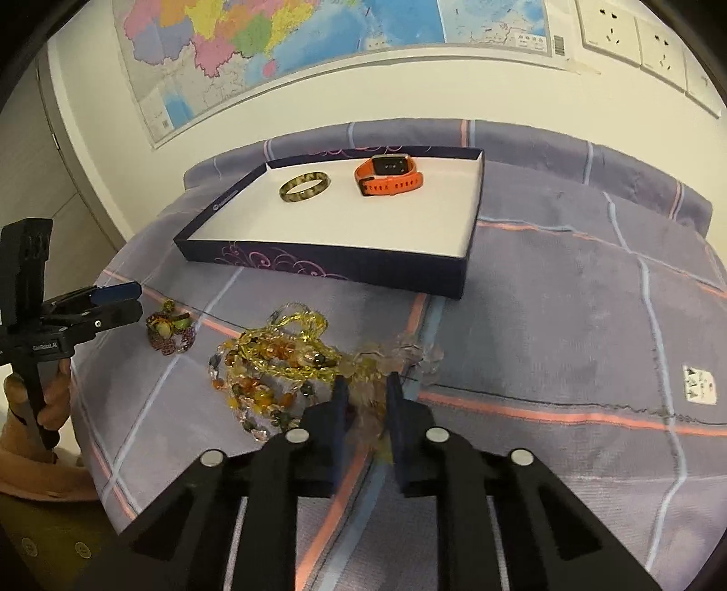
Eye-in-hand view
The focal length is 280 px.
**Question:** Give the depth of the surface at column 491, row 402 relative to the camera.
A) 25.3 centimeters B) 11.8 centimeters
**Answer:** B

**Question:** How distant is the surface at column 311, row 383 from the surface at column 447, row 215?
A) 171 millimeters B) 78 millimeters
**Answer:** A

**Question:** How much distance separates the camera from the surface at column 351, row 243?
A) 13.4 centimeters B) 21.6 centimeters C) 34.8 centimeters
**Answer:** B

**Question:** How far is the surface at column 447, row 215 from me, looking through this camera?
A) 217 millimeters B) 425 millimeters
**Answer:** A

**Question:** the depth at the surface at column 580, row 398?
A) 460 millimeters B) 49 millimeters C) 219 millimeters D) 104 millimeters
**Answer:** D

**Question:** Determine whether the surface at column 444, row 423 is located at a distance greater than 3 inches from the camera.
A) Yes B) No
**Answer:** A

